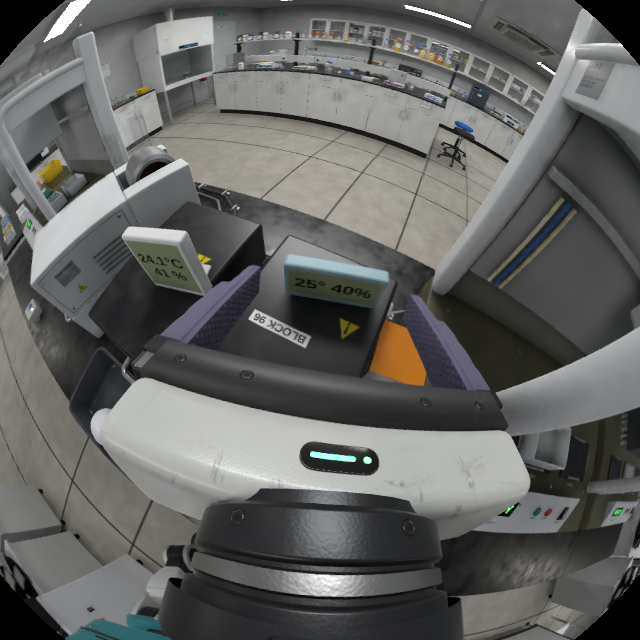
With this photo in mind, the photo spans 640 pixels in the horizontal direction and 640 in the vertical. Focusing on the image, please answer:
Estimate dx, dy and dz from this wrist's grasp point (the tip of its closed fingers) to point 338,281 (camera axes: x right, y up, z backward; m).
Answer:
(0.006, 0.015, -0.034)

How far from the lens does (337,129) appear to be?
2.789 meters

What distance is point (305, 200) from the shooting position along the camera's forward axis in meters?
1.924

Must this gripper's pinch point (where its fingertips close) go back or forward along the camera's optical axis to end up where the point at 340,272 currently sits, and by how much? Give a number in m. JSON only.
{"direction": "forward", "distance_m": 0.025}

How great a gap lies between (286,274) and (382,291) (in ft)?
0.325

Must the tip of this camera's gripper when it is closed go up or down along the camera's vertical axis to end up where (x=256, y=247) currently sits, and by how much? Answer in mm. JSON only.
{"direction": "up", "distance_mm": 83}

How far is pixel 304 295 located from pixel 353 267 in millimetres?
68

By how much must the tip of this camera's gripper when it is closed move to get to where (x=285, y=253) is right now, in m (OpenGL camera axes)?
(-0.056, 0.062, -0.099)

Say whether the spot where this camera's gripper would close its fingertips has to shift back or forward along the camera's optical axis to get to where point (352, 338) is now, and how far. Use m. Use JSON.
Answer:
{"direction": "forward", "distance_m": 0.056}

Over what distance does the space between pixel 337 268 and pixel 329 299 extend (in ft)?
0.164

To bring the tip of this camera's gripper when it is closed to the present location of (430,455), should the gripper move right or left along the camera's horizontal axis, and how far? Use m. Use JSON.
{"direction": "right", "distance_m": 0.017}

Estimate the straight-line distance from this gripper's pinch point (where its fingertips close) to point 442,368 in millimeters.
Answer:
111

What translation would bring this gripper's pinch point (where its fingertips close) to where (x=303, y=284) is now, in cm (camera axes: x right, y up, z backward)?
(-2.9, 1.4, -4.8)

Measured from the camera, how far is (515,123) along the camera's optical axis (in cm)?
272.4

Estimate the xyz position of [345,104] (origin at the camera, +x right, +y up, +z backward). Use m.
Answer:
(0.338, 2.858, -2.376)

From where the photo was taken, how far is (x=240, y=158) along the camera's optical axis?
7.285 feet

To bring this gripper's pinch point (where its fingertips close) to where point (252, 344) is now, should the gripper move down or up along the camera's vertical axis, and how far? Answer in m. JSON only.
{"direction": "down", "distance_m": 0.049}

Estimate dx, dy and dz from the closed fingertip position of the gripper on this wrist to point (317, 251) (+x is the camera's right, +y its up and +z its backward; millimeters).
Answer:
(-15, 66, -105)

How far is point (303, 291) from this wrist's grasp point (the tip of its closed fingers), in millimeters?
68

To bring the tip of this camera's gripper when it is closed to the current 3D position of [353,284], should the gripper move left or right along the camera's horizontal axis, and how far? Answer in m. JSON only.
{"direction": "right", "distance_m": 0.021}
